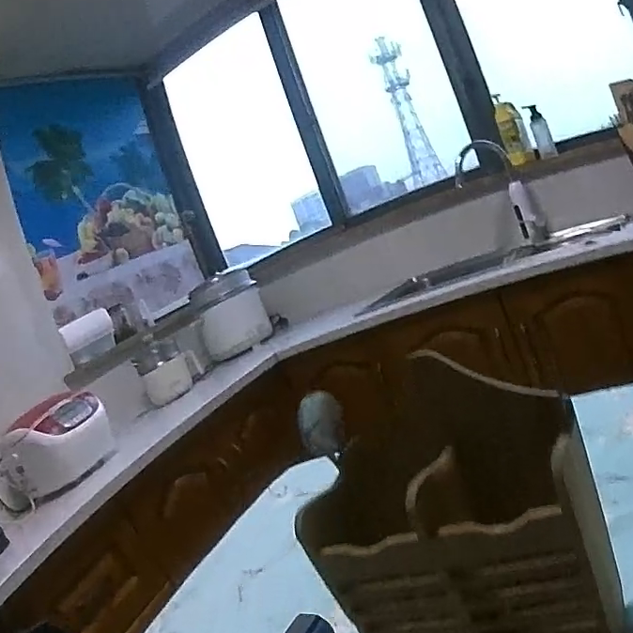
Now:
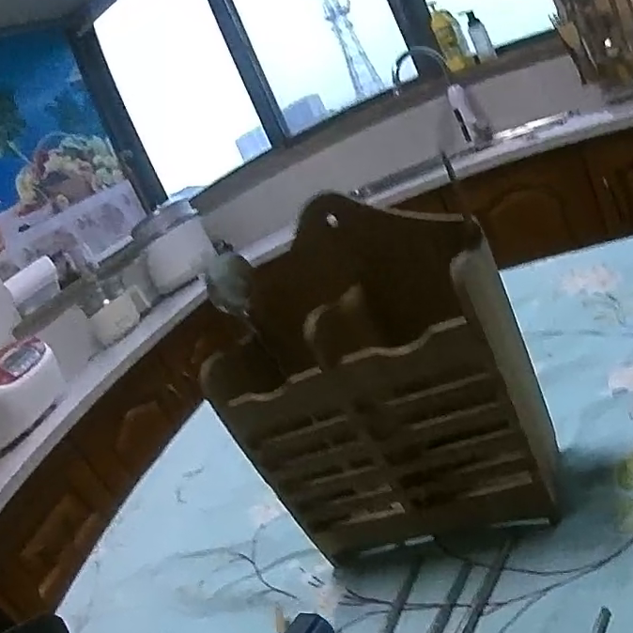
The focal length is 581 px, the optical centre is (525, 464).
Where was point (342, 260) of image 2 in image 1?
[439, 424]
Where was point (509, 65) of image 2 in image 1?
[569, 162]
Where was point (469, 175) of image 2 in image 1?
[527, 277]
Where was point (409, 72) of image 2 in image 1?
[472, 164]
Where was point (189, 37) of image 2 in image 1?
[256, 104]
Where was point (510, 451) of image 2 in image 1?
[587, 619]
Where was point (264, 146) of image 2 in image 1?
[323, 220]
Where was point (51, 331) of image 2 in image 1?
[103, 384]
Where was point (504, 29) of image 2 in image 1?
[564, 123]
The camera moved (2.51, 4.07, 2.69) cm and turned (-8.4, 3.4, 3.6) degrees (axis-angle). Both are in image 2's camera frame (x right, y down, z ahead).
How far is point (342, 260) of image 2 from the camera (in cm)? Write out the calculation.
In image 1: (439, 424)
Lens distortion: too large to triangulate
Depth ≈ 27.7 cm
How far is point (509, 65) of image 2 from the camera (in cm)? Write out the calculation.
In image 1: (569, 162)
Lens distortion: too large to triangulate
Depth ≈ 151.0 cm
